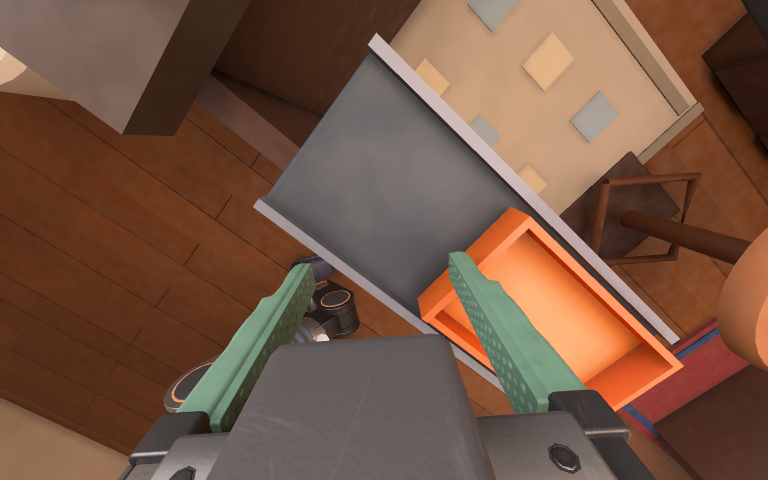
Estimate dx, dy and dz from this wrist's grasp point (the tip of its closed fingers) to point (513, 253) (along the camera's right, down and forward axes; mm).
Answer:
(91, -9, 25)

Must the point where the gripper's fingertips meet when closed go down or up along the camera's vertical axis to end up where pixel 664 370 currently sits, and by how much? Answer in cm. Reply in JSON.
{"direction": "down", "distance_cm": 7.4}

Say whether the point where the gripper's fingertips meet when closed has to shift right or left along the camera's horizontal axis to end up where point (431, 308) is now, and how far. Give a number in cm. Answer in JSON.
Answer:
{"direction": "right", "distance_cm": 3.2}

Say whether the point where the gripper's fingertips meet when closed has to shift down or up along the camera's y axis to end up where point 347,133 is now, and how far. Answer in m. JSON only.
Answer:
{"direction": "up", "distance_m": 0.084}

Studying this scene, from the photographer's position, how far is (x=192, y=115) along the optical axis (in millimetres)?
1035

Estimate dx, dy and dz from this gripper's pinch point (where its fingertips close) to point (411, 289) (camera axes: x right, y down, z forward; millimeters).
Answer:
(22, 19, 40)

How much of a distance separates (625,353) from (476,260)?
6.40 inches

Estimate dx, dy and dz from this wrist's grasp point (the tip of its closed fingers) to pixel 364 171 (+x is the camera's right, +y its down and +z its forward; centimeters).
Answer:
(-1.1, -6.2, 1.2)

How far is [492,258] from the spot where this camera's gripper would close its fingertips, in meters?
0.067

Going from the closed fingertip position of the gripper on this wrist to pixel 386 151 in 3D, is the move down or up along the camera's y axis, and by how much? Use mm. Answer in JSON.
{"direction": "up", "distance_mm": 74}

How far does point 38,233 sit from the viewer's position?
118.6 cm

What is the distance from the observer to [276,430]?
34 millimetres

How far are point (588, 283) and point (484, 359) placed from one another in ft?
0.272

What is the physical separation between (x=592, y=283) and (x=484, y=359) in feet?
0.277

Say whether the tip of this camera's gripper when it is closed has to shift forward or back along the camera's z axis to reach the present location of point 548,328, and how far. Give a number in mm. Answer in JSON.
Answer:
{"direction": "forward", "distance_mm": 46}

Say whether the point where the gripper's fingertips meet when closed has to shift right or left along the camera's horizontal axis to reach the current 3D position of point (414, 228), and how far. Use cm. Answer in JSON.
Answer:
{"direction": "right", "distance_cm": 2.3}

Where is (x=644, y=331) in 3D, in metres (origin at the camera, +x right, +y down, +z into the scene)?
(0.173, 0.061, 0.185)

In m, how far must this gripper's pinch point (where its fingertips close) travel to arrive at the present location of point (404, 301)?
0.054

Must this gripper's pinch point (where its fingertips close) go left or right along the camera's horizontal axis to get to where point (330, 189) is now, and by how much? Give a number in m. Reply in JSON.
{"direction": "left", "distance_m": 0.033}

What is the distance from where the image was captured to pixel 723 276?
4.135ft
